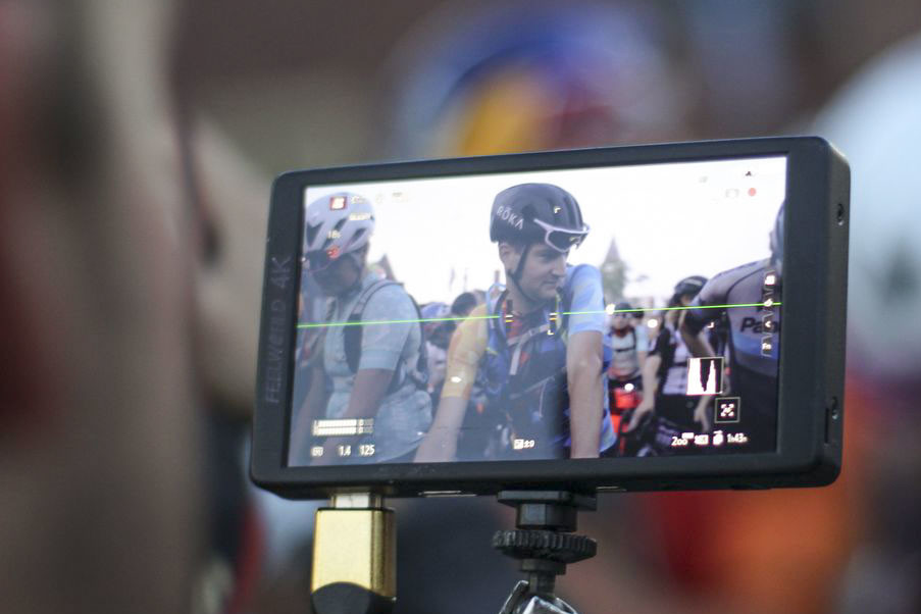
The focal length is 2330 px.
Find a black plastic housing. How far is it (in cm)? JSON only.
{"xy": [694, 471], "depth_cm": 60.3}
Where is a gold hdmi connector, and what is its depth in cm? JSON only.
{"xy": [355, 544], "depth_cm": 64.8}
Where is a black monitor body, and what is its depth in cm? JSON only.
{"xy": [689, 253], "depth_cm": 61.6}
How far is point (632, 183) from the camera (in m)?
0.627
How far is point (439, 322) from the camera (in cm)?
63.6
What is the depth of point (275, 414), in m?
0.645
